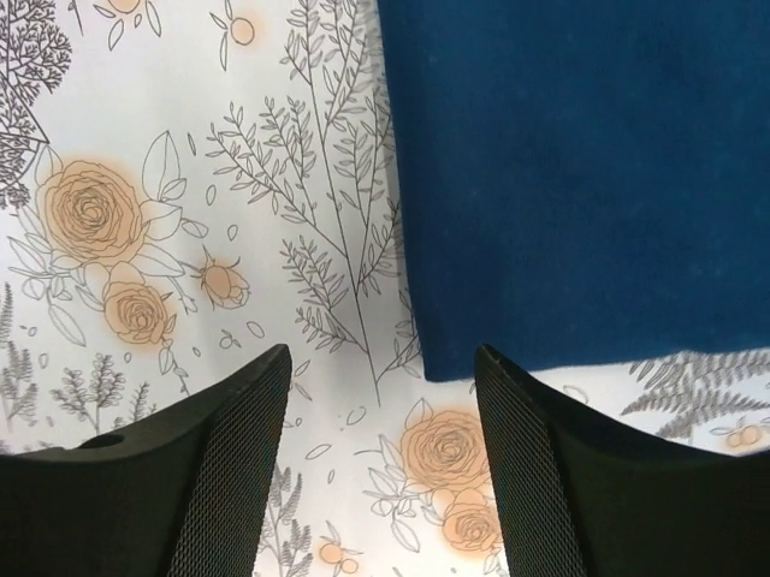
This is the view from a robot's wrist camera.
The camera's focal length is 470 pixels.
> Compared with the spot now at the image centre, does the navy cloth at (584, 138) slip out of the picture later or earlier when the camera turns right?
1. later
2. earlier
1
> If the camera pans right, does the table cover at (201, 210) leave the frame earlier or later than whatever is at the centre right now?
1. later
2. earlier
2
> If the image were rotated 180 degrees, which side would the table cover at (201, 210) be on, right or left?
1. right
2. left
1
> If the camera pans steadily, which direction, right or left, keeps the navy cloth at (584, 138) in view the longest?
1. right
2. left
1
